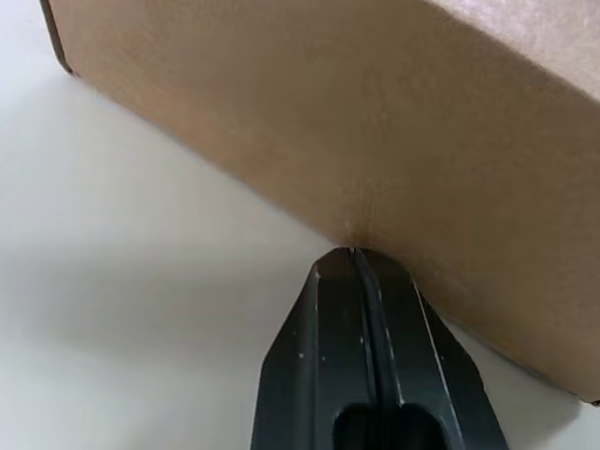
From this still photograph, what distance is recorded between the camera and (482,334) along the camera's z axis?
9.2 cm

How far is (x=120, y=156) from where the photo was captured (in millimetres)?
105

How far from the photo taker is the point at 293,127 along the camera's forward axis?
0.078 m

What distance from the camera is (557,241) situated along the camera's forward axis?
0.211 feet

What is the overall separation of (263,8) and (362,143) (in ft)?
0.078

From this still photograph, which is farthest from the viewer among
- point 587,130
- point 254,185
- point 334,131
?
point 254,185

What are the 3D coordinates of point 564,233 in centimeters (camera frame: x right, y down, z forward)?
(3.7, 0.1, 6.3)

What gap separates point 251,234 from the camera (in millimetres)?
100

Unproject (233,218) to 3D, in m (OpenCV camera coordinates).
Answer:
(-0.014, -0.001, 0.101)

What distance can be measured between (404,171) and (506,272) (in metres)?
0.025

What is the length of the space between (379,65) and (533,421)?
7.9 cm

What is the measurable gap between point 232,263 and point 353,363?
1.71 inches

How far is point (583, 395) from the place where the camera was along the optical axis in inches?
3.58

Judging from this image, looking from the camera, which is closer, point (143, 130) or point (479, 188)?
point (479, 188)

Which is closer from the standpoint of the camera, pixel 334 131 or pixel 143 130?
pixel 334 131

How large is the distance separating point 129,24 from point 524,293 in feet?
0.274

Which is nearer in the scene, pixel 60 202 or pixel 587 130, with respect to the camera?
pixel 587 130

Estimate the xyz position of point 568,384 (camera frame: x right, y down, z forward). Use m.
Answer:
(0.055, 0.033, 0.090)

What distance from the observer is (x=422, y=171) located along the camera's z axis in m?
0.069

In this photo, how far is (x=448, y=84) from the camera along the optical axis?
58mm

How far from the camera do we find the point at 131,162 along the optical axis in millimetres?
105

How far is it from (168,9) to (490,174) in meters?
0.056

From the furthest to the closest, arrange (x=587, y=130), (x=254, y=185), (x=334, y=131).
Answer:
1. (x=254, y=185)
2. (x=334, y=131)
3. (x=587, y=130)
